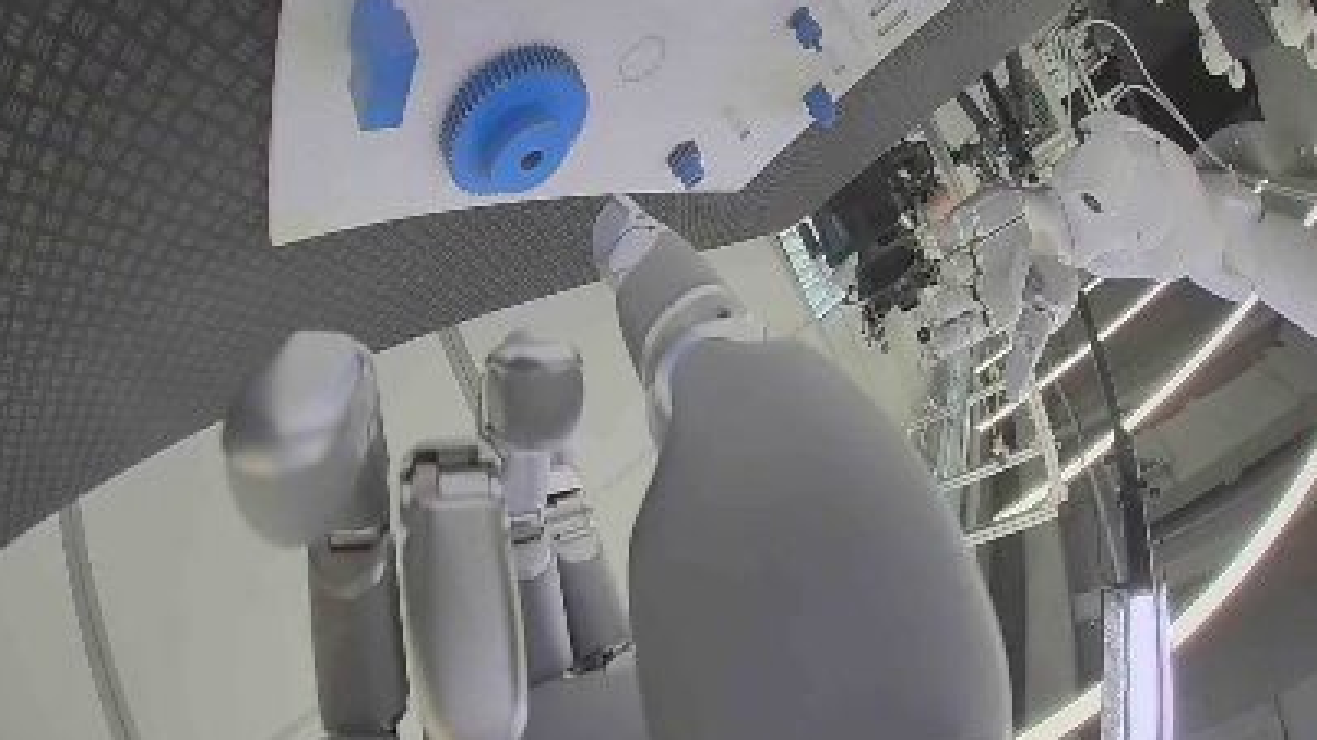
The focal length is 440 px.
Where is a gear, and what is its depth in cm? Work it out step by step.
Pixel: (515, 119)
Edge pixels: (454, 182), (572, 64)
Apparent span = √((572 − 454)² + (182 − 64)²) = 167 px
Actual span ≈ 5.8 cm
Distance from the camera = focal length × actual span / apparent span = 440 × 5.8 / 167 = 15.3 cm
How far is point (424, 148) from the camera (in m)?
0.148
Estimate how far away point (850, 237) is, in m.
1.732
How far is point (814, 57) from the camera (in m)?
0.251
